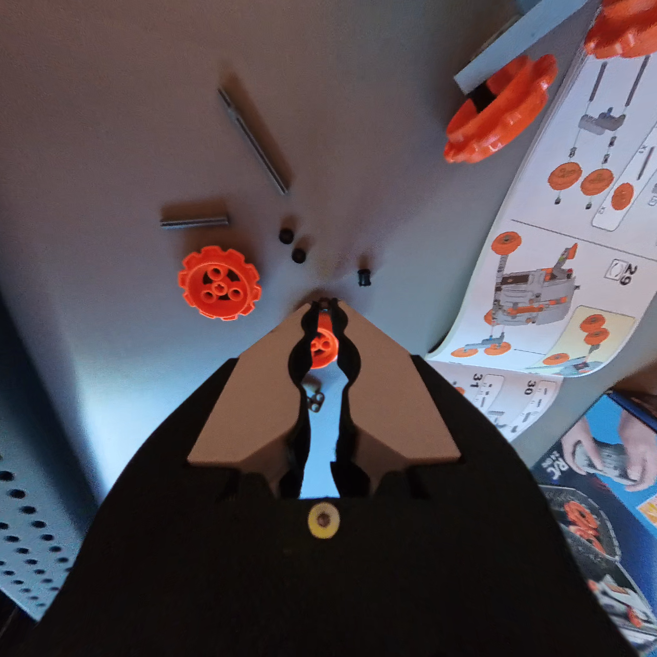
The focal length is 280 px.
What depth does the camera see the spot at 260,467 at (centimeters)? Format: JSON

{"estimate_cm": 6.6}

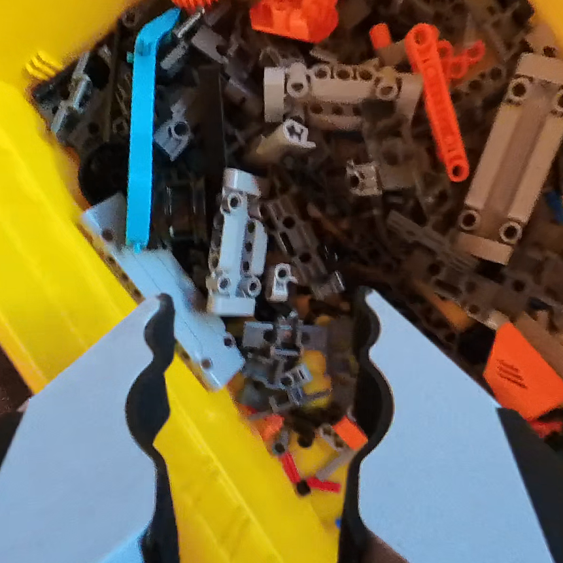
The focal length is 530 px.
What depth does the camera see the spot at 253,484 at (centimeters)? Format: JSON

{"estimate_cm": 21.2}

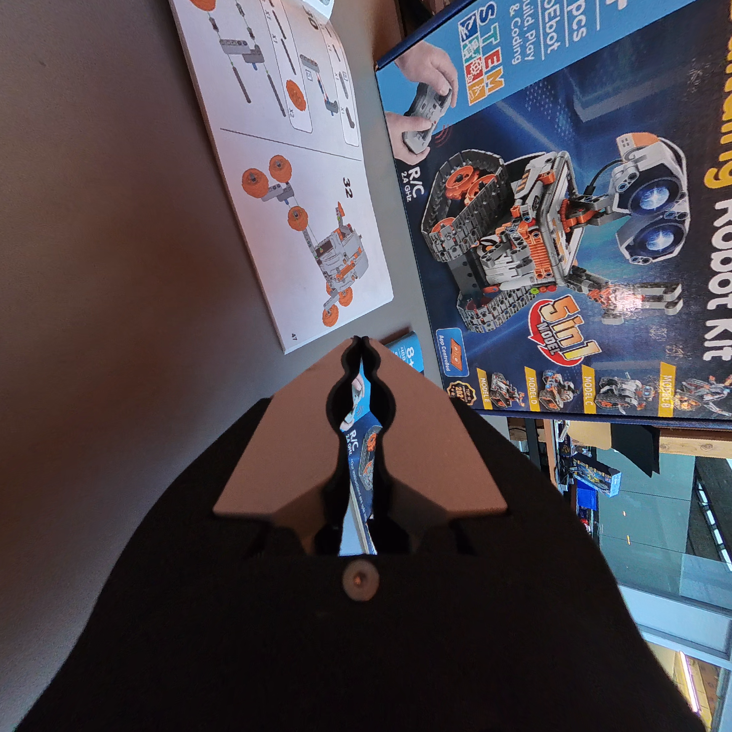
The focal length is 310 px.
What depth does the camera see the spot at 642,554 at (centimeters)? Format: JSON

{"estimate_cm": 437.5}

